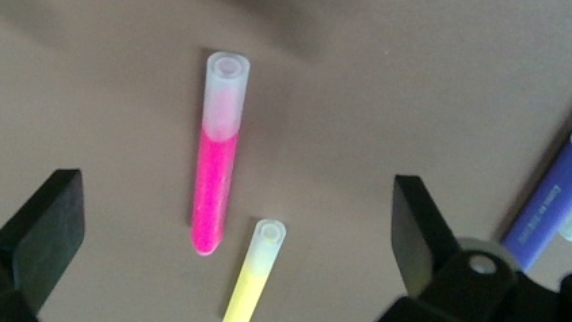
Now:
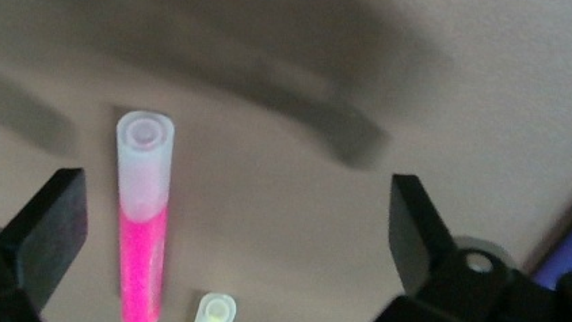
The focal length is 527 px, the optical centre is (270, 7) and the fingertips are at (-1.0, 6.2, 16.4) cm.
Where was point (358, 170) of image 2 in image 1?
[391, 104]
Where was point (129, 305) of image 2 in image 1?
[200, 222]
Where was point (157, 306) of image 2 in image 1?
[222, 225]
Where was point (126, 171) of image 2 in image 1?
[211, 97]
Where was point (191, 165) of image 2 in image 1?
[259, 97]
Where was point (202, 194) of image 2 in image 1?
[265, 123]
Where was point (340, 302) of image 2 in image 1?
[373, 228]
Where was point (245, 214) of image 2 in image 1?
[299, 142]
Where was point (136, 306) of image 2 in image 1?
[206, 223]
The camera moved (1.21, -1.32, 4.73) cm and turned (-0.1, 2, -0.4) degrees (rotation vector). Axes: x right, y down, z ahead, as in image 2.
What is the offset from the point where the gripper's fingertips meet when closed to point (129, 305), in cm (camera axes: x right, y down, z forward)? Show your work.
Same point in image 1: (200, 222)
Lens distortion: small
Without the rotation = (200, 222) rotated by (0.1, -2, 0.4) degrees = (180, 222)
Disparity in y = 222 - 305 = -83 px
Pixels from centre = 222 - 7 = 215 px
Depth = (focal length * move down - pixels from centre * move ahead) / disparity = (527 * (-1.32) - 215 * 4.73) / (-83) = (-695.64 - 1016.95) / (-83) = -1712.59 / (-83) = 20.6 cm
Right of the camera = (x - centre x) * depth / focal length = (129 - 270) * 20.6 / 527 = -5.5 cm
Down from the camera = (y - centre y) * depth / focal length = (305 - 7) * 20.6 / 527 = 11.6 cm
Offset = (right, down, depth) - fingertips = (-5.5, 11.6, 20.6) - (-1.0, 6.2, 16.4) = (-4.5, 5.4, 4.2) cm
Is that point where the fingertips would close? no
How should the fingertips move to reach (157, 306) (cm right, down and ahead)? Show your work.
Same point in image 1: (222, 225)
Lens distortion: small
Without the rotation = (222, 225) rotated by (0.1, -2, 0.4) degrees = (202, 224)
Disparity in y = 224 - 306 = -82 px
Pixels from centre = 224 - 7 = 217 px
Depth = (focal length * move down - pixels from centre * move ahead) / disparity = (527 * (-1.32) - 217 * 4.73) / (-82) = (-695.64 - 1026.41) / (-82) = -1722.05 / (-82) = 21.0 cm
Right of the camera = (x - centre x) * depth / focal length = (157 - 270) * 21.0 / 527 = -4.5 cm
Down from the camera = (y - centre y) * depth / focal length = (306 - 7) * 21.0 / 527 = 11.9 cm
Offset = (right, down, depth) - fingertips = (-4.5, 11.9, 21.0) - (-1.0, 6.2, 16.4) = (-3.5, 5.7, 4.6) cm
Is that point where the fingertips would close? no
